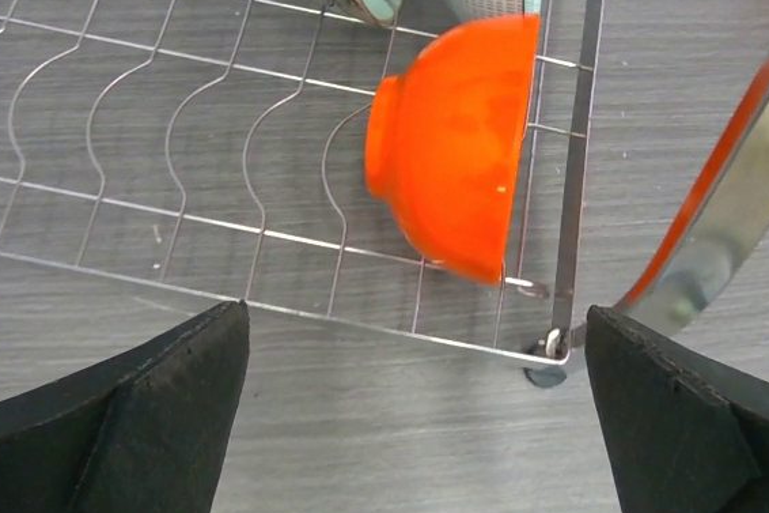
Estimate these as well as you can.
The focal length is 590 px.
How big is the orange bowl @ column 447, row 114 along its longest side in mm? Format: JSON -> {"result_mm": 90}
